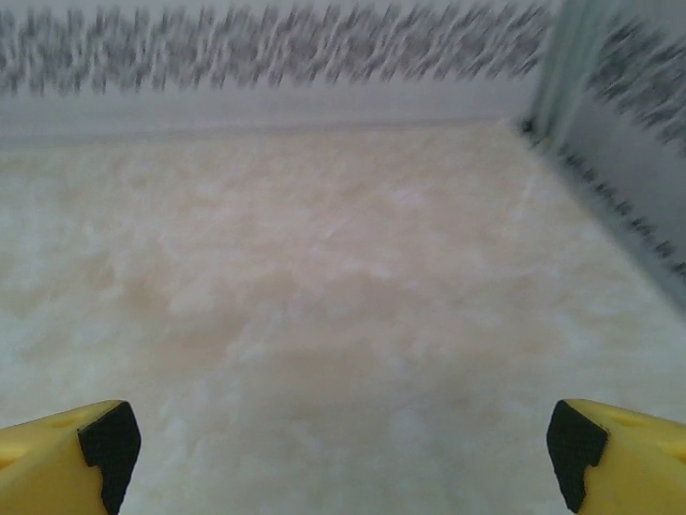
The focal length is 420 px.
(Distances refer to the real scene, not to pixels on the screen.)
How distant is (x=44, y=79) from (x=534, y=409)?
1.679ft

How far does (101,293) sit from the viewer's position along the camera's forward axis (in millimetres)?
270

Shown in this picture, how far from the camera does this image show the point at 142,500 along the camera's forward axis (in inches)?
7.17

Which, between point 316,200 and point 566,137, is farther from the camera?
point 566,137

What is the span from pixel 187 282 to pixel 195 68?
0.26m

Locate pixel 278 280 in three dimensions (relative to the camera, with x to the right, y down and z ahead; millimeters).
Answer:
(-43, 12, 281)

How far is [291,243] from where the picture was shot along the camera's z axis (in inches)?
12.17

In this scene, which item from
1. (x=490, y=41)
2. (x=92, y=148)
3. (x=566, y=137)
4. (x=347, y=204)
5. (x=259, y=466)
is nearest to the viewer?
(x=259, y=466)

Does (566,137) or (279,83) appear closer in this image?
(279,83)

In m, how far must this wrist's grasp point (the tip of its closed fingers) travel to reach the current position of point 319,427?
0.12

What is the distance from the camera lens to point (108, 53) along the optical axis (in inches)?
16.00

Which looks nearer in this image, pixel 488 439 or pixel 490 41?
pixel 488 439

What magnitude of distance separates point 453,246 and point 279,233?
13.0cm

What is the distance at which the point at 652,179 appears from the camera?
1.210ft

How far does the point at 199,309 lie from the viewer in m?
0.26

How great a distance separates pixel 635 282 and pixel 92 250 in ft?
1.25

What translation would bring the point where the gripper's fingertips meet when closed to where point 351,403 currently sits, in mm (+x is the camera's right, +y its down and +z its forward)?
(3, 38, 124)

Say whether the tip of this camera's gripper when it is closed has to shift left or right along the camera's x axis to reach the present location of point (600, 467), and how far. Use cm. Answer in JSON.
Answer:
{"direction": "right", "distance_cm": 4.7}

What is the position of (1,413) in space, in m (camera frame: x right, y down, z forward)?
(-0.172, 0.076, 0.210)

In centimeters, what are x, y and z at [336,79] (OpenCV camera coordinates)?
(-0.8, -19.5, 44.9)

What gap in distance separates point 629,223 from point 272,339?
35.7cm

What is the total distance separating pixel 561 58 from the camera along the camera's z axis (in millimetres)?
447

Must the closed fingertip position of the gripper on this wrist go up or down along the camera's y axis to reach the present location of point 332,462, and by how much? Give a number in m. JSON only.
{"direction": "down", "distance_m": 0.058}

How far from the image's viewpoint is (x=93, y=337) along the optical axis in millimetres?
245

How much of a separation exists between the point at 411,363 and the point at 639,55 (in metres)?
0.36

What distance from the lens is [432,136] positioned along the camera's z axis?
434 millimetres

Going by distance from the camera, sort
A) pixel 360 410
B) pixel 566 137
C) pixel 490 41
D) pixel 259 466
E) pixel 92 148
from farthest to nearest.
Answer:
pixel 566 137
pixel 490 41
pixel 92 148
pixel 360 410
pixel 259 466
